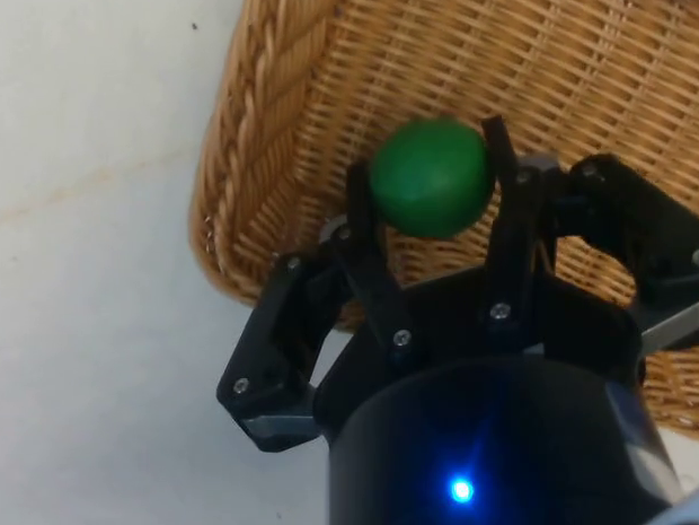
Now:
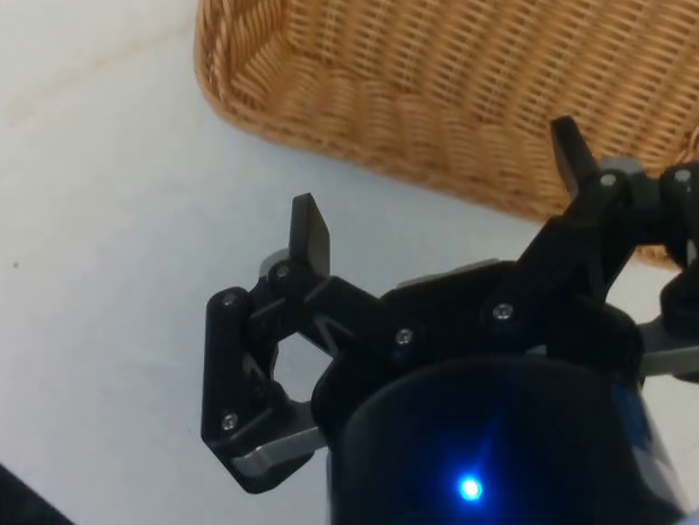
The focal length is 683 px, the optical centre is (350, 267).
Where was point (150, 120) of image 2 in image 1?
[115, 257]
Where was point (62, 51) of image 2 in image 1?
[4, 178]
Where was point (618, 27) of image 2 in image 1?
[691, 177]
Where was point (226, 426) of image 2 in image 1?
moved
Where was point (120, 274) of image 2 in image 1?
[68, 423]
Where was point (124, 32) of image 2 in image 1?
[87, 159]
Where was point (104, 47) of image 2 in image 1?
[59, 176]
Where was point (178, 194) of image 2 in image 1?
[147, 337]
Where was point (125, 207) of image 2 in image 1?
[79, 351]
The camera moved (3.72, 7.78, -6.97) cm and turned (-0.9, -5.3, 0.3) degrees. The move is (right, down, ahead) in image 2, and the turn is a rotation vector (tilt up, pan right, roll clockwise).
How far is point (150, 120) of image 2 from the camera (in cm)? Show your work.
Same point in image 1: (115, 257)
Lens distortion: small
Corrected for the turn = (115, 257) rotated by (0.9, 5.3, -0.3) degrees = (184, 248)
Disparity in y = 248 − 120 = 128 px
Pixels from centre = 248 − 267 = -19 px
Depth = (focal length × move down − pixels from centre × move ahead) ÷ disparity = (683 × 7.78 − (-19) × (-6.97)) ÷ 128 = (5313.74 − 132.43) ÷ 128 = 5181.31 ÷ 128 = 40.5 cm
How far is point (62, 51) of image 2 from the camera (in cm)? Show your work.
Same point in image 1: (4, 178)
Lens distortion: small
Corrected for the turn = (4, 178) rotated by (0.9, 5.3, -0.3) degrees = (79, 173)
Disparity in y = 173 − 51 = 122 px
Pixels from centre = 173 − 267 = -94 px
Depth = (focal length × move down − pixels from centre × move ahead) ÷ disparity = (683 × 7.78 − (-94) × (-6.97)) ÷ 122 = (5313.74 − 655.18) ÷ 122 = 4658.56 ÷ 122 = 38.2 cm
